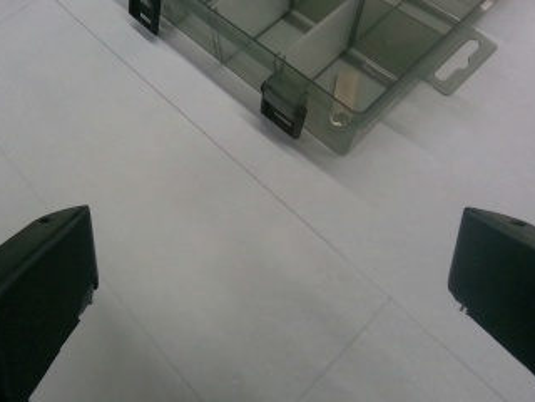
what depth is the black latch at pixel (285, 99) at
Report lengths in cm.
17.9 centimetres.
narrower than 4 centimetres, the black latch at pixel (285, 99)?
Yes.
